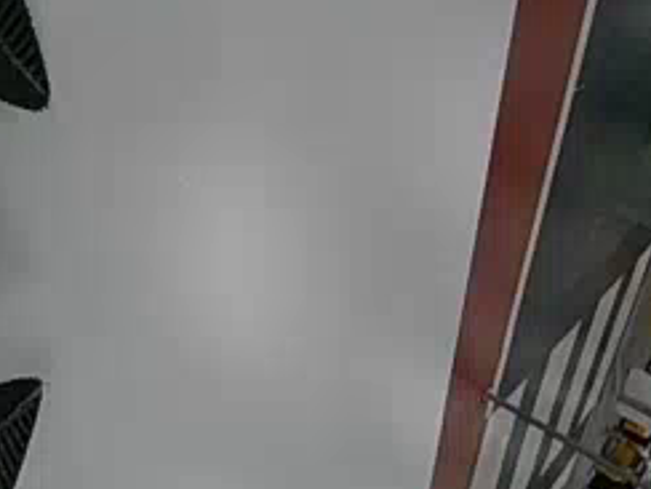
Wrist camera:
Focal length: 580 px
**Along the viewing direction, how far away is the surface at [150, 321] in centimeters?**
22.9 cm

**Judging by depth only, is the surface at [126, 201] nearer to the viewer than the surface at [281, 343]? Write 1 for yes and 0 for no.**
1

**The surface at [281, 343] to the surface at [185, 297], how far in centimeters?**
7.8 cm

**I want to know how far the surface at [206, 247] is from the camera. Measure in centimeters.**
23.7 cm

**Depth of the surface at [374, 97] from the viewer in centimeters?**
28.5 cm

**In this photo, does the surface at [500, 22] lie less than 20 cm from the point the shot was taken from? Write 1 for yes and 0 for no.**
0

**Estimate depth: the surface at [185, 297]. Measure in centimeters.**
23.9 cm

